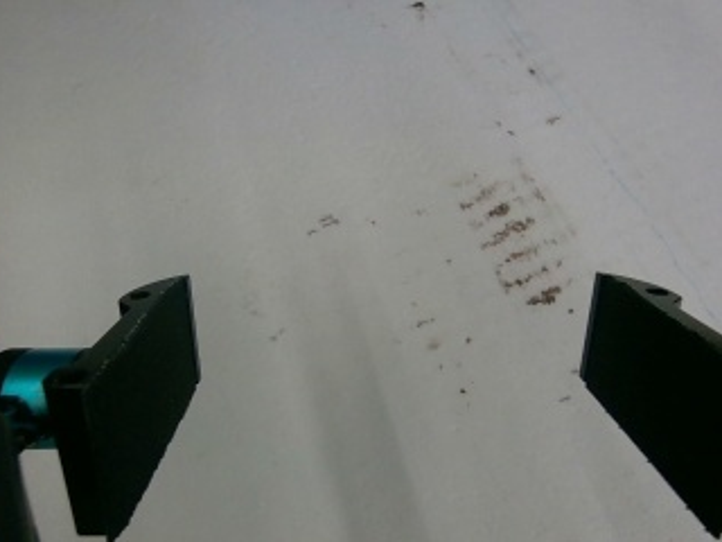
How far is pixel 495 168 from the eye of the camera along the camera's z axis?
244 millimetres

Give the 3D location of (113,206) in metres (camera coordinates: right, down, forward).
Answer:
(-0.124, -0.032, 0.239)

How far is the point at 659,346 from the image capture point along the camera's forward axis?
0.272 feet

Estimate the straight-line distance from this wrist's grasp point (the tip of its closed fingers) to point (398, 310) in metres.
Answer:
0.108

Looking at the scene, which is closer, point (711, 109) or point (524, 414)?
point (524, 414)

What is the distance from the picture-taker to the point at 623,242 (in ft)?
0.755

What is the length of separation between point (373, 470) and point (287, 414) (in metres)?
0.042

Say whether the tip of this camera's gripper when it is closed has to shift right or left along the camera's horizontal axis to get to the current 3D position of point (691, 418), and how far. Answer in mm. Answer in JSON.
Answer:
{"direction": "right", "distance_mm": 47}

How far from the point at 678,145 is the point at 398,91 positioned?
0.141 meters

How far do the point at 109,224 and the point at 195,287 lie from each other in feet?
0.189

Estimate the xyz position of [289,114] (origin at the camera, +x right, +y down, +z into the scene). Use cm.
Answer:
(-3.8, -8.3, 25.7)

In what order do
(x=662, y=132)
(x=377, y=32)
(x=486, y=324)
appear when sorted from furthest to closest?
(x=377, y=32) > (x=662, y=132) > (x=486, y=324)

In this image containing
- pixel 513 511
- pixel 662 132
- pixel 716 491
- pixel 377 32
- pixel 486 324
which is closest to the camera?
pixel 716 491

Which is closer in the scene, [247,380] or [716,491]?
[716,491]

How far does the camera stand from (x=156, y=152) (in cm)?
25.0

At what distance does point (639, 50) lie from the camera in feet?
0.881

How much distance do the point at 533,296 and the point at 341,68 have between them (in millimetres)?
156

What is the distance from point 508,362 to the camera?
8.33 inches

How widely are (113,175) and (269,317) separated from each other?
0.114 meters

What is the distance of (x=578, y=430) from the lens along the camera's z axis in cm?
20.2

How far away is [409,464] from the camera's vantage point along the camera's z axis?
0.648ft

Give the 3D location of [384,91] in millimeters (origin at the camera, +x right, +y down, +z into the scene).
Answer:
(12, -95, 261)

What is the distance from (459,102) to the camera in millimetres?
258

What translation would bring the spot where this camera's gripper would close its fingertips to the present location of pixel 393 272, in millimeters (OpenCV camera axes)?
(11, -6, 113)

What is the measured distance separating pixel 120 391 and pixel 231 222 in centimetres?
17.1

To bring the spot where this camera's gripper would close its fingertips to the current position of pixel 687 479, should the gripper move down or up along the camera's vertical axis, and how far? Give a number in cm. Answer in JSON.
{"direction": "down", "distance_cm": 2.6}

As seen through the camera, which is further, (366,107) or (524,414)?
(366,107)
